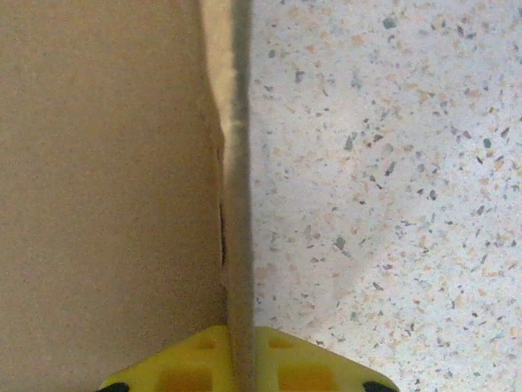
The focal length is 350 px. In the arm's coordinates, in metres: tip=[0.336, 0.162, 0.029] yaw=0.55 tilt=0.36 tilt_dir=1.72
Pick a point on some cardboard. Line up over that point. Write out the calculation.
Cardboard: pixel (89, 137)
Going straight down, the gripper lands at: (237, 321)
Gap right in the picture ≈ -0.039 m
Gap up in the picture ≈ 0.055 m
Picture right, in the arm's axes = (cos(yaw), sin(yaw)) = (cos(0.55), sin(0.55)) = (0.853, 0.523)
Picture up, in the arm's axes = (-sin(yaw), cos(yaw)) = (-0.523, 0.853)
Move = gap right * picture right + gap up * picture up = -0.039 * (0.853, 0.523) + 0.055 * (-0.523, 0.853) = (-0.062, 0.027) m
New position = tip + move = (0.336, 0.162) + (-0.062, 0.027) = (0.274, 0.189) m
Length of the move = sqrt((-0.062)^2 + 0.027^2) = 0.068 m
Lined up before the move (within 0.02 m)? 0.068 >= 0.02, so no
